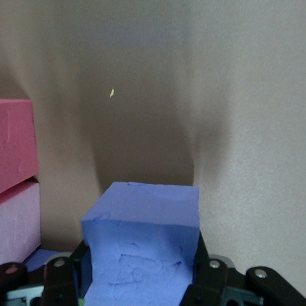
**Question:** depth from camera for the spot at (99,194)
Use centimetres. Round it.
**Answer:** 20 centimetres.

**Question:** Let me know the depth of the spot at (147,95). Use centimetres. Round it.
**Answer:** 18 centimetres.

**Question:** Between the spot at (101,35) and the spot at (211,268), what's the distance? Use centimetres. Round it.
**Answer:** 16 centimetres.

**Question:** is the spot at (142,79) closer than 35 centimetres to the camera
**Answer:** Yep.

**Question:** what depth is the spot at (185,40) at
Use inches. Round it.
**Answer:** 6 inches.

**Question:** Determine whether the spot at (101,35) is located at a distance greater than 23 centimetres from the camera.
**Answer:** Nope.

